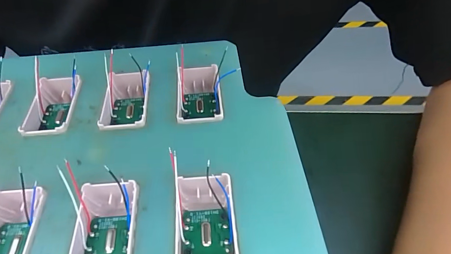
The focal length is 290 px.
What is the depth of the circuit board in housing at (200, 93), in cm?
12.8
